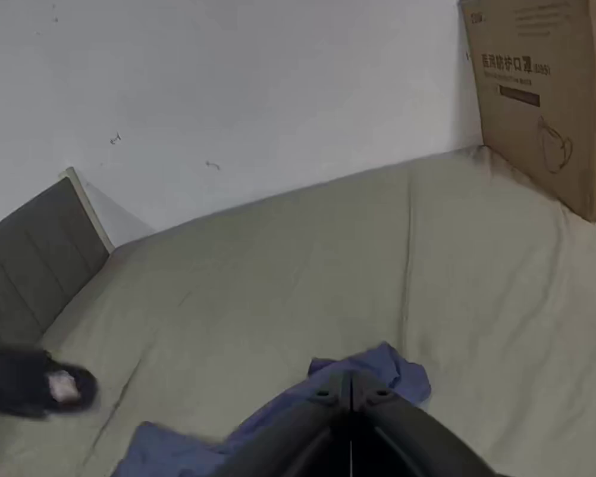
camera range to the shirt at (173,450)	393 mm
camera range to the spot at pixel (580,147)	478 mm
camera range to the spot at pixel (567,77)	449 mm
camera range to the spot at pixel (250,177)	1154 mm
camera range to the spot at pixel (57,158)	1158 mm
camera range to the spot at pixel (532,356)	335 mm
